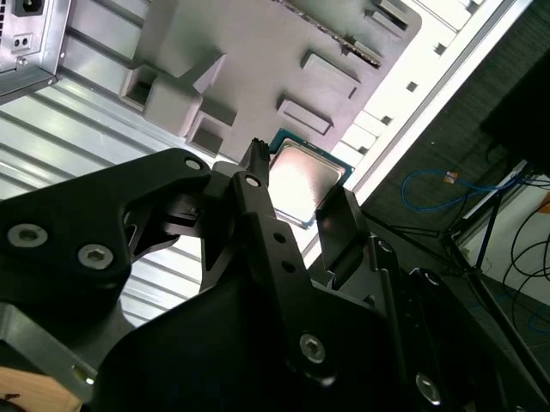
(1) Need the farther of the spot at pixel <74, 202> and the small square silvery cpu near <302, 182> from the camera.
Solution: the small square silvery cpu near <302, 182>
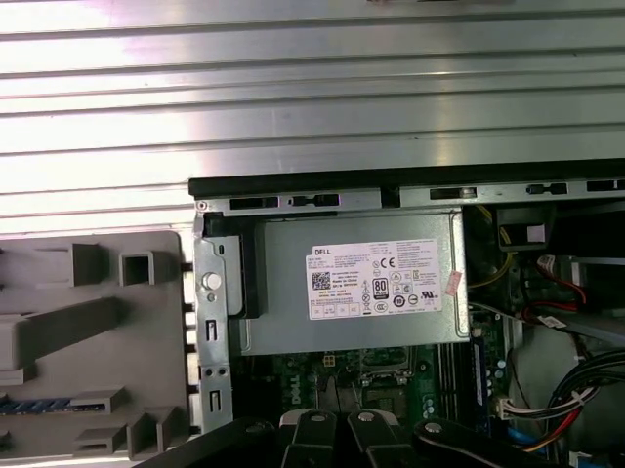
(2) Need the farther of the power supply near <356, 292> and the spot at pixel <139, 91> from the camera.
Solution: the spot at pixel <139, 91>
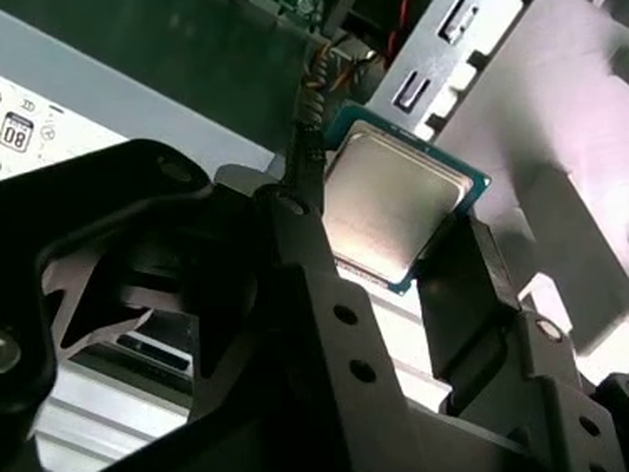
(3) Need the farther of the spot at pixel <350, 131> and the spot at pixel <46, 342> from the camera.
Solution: the spot at pixel <350, 131>
